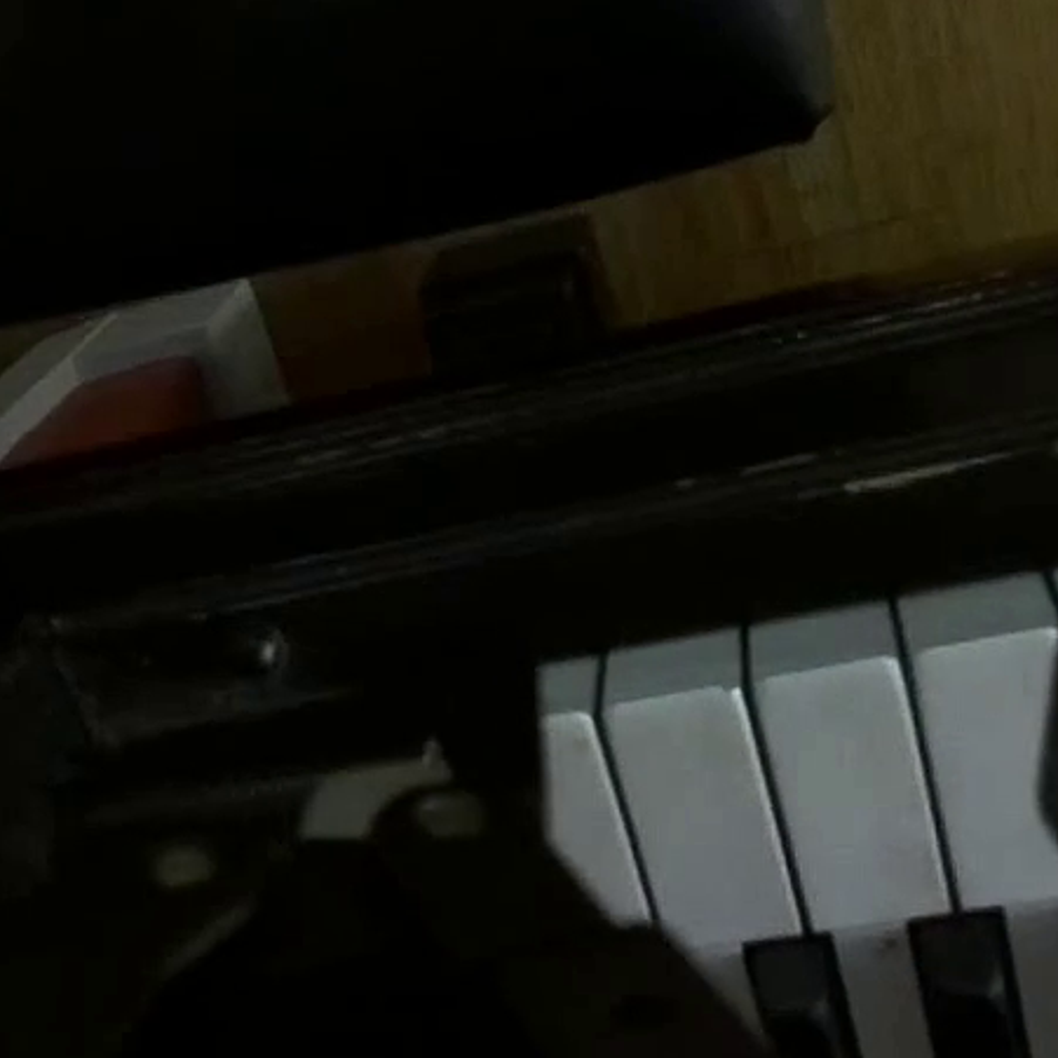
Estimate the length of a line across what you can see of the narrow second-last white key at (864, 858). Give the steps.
Actual size ~ 2.2 cm
Endpoints: (795, 873), (937, 843)
Apparent size = sqrt((937 - 795)**2 + (873 - 843)**2) = 145 px
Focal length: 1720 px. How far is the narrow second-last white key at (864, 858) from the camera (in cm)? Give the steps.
Depth = focal length * actual size / apparent size = 1720 * 2.2 / 145 = 26.1 cm
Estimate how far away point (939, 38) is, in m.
0.925
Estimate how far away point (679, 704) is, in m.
0.258
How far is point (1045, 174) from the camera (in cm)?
94.7
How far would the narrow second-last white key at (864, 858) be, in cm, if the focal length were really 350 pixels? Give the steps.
Depth = focal length * actual size / apparent size = 350 * 2.2 / 145 = 5.3 cm
